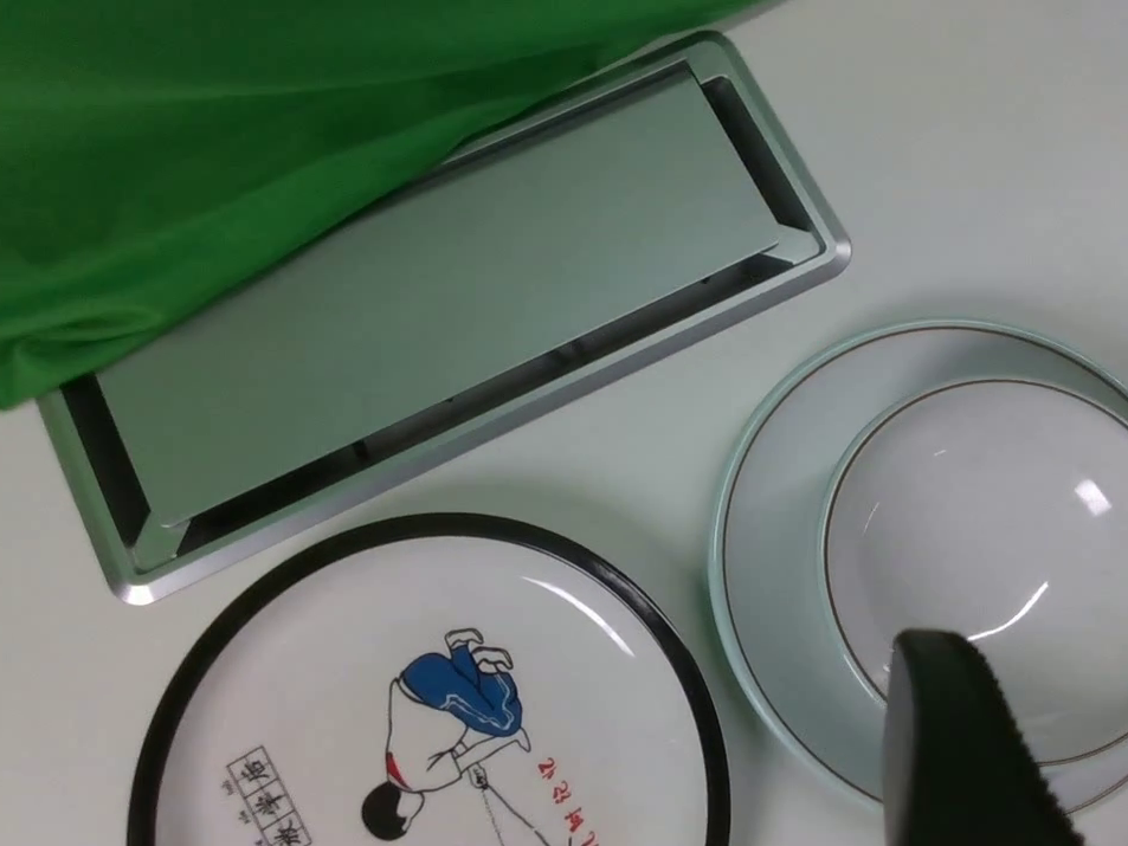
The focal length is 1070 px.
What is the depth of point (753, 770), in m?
0.369
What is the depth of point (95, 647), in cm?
36.3
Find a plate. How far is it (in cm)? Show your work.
Position in the image: (436, 696)
Endpoints: (171, 683), (703, 683)
Size in pixels = 703 - 171 = 532 px
True size: about 16.9 cm
Depth = focal length * true size / size in pixels = 1070 * 16.9 / 532 = 34.0 cm
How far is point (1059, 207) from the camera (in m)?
0.430
